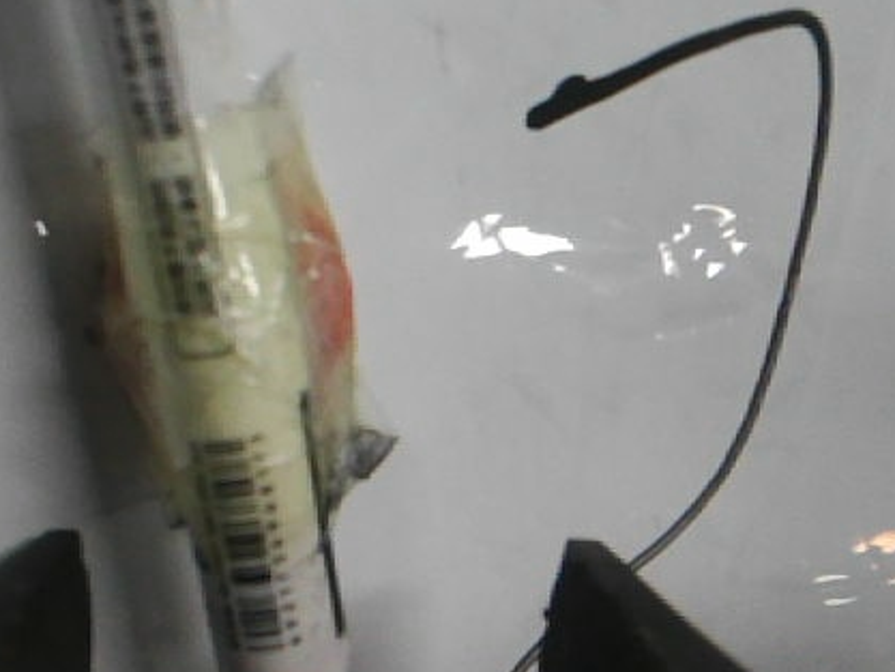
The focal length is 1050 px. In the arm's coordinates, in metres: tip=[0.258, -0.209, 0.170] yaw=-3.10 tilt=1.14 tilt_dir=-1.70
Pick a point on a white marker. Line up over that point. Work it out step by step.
White marker: at (207, 333)
Where the gripper would land: (321, 610)
Offset right in the image ~ -0.024 m
Offset up in the image ~ 0.011 m
Image right, in the arm's axes = (cos(yaw), sin(yaw)) = (cos(-3.10), sin(-3.10)) = (-0.999, -0.042)
Image up, in the arm's axes = (-sin(yaw), cos(yaw)) = (0.042, -0.999)
Move = offset right * image right + offset up * image up = -0.024 * (-0.999, -0.042) + 0.011 * (0.042, -0.999) = (0.024, -0.010) m
New position = tip + move = (0.258, -0.209) + (0.024, -0.010) = (0.282, -0.219) m
Length of the move = sqrt(0.024**2 + (-0.010)**2) = 0.026 m
Already lined up (within 0.02 m)? 0.026 >= 0.02, so no
